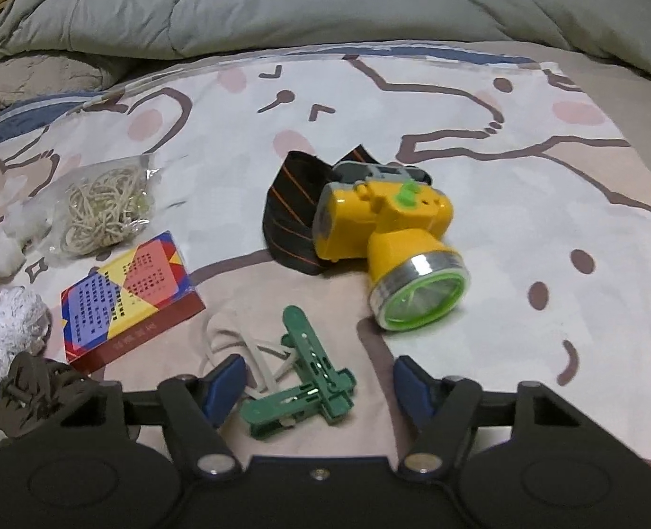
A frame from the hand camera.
Calculate the distance from the spot at pixel x=266, y=77 to the spot at pixel x=503, y=294.
Options: 62 mm | 136 mm | 298 mm
298 mm

closest to cam between the spot at pixel x=574, y=255 and the spot at pixel x=625, y=322?
Options: the spot at pixel x=574, y=255 | the spot at pixel x=625, y=322
the spot at pixel x=625, y=322

Please estimate how far the spot at pixel x=574, y=255 lies from the spot at pixel x=625, y=322.
Options: 156 mm | 261 mm | 56 mm | 94 mm
56 mm

The spot at pixel x=521, y=198 or the spot at pixel x=398, y=255, farther from camera?
Options: the spot at pixel x=398, y=255 | the spot at pixel x=521, y=198
the spot at pixel x=521, y=198

Between the spot at pixel x=324, y=224 and the spot at pixel x=521, y=198, how far is it?
Options: 236 mm | 590 mm | 149 mm | 373 mm
149 mm

Let me know the depth of the spot at pixel x=324, y=224.
Options: 343 mm | 96 mm | 182 mm
182 mm

Estimate the camera's range to the spot at pixel x=266, y=77.
Options: 324 mm | 64 mm | 110 mm | 189 mm
324 mm

is the spot at pixel x=503, y=294 closer than 80 mm to the camera
Options: No | Yes
No

